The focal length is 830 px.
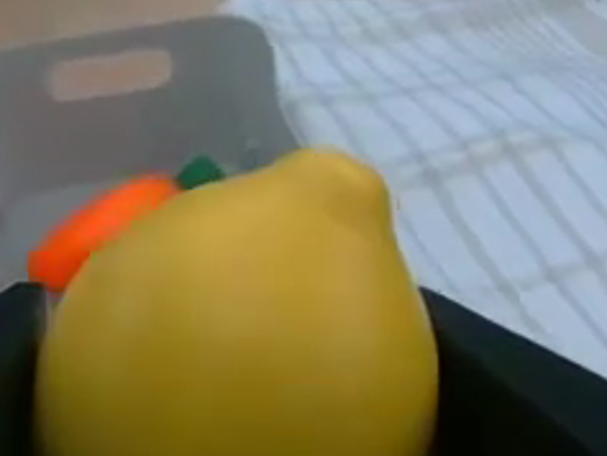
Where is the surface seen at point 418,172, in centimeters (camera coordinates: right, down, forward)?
(5.0, -2.5, 38.7)

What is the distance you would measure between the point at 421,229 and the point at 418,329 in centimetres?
28.0

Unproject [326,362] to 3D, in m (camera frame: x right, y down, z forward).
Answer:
(0.002, 0.012, 0.080)

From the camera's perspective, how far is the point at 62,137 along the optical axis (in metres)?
0.366

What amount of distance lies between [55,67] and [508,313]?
0.212m

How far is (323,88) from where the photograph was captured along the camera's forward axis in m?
0.425

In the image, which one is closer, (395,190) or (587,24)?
(395,190)

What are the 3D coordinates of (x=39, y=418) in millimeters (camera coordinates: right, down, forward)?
(-28, 20, 85)

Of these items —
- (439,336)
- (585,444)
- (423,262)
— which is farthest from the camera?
(423,262)

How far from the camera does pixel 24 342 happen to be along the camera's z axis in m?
0.086

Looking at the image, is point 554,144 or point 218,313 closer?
point 218,313

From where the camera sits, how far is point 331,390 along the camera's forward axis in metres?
0.080

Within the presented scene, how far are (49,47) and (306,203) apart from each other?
0.285 m

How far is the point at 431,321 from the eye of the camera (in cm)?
9.9

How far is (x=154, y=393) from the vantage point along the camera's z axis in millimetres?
77

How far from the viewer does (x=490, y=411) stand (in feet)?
0.286

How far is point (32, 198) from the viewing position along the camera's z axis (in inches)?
14.76

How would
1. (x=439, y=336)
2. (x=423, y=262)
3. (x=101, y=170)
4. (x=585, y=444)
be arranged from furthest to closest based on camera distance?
1. (x=101, y=170)
2. (x=423, y=262)
3. (x=439, y=336)
4. (x=585, y=444)

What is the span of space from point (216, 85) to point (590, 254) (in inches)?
6.85

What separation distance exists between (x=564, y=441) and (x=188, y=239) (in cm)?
3.8

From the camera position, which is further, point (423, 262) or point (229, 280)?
point (423, 262)

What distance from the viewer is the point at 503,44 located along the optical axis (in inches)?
19.24

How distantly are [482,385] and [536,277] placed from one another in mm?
282
